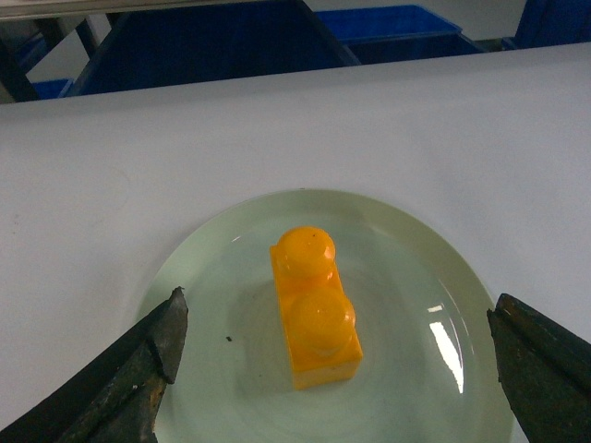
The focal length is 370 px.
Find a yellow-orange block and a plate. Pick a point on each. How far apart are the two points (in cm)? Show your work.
Yellow-orange block: pixel (317, 313), depth ≈ 14.8 cm
Plate: pixel (423, 387), depth ≈ 18.2 cm
Difference in the image plane ≈ 6.9 cm
Depth difference = 18.2 - 14.8 = 3.4 cm
Total distance = √(difference in the image plane² + depth difference²) = √(6.9² + 3.4²) = 7.7 cm
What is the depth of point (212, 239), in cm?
22.1
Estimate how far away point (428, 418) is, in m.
0.174
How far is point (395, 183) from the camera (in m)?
0.269
